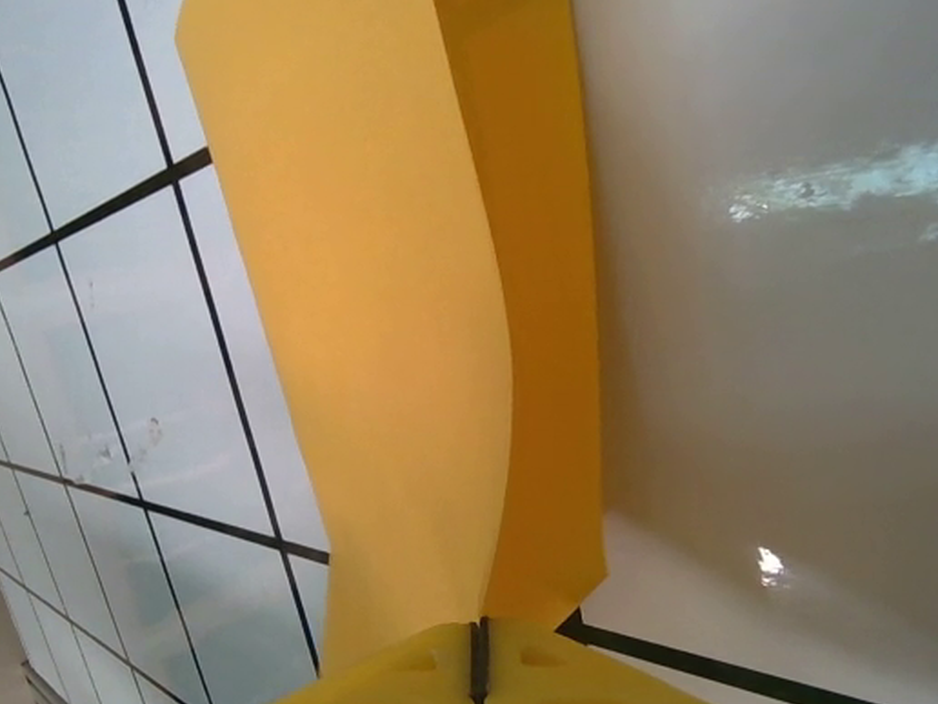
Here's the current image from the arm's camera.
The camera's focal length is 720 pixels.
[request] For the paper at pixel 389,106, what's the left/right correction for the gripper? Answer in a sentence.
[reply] The horizontal offset in the image from the tool tip to the paper at pixel 389,106 is 0.5 inches to the left.
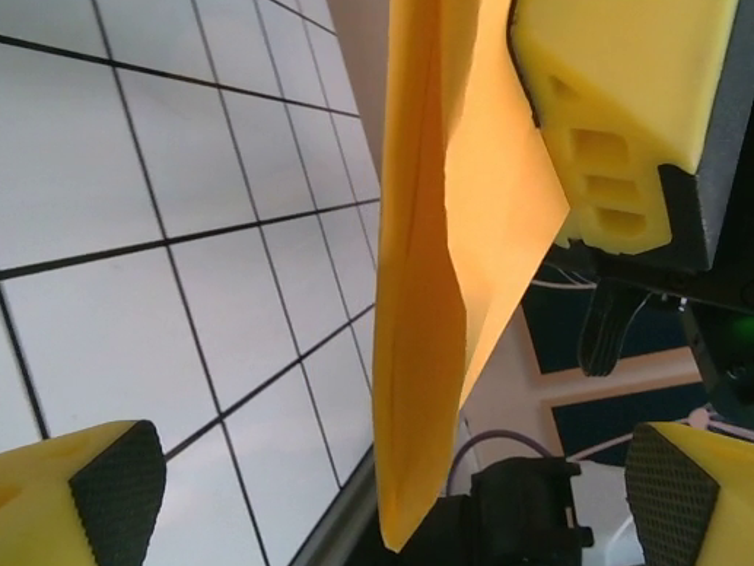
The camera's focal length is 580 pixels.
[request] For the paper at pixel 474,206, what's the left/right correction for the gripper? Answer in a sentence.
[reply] The horizontal offset in the image from the tool tip to the paper at pixel 474,206 is 0.4 inches to the right.
